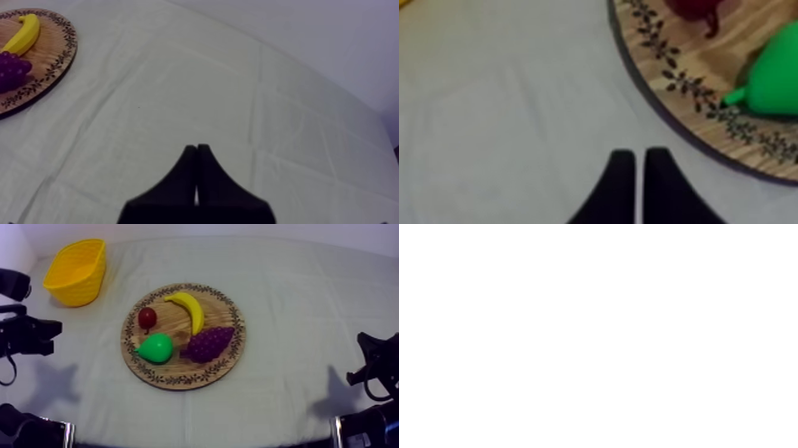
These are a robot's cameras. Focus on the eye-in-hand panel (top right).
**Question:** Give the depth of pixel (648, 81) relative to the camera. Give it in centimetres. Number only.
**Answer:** 34.8

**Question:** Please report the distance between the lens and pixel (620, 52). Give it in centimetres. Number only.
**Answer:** 37.0

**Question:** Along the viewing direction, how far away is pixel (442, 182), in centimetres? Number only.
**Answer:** 33.8

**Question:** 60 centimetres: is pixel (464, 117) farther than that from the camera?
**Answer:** no

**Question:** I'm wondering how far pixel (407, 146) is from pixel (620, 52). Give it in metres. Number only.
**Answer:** 0.178

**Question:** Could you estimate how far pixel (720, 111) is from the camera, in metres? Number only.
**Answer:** 0.343

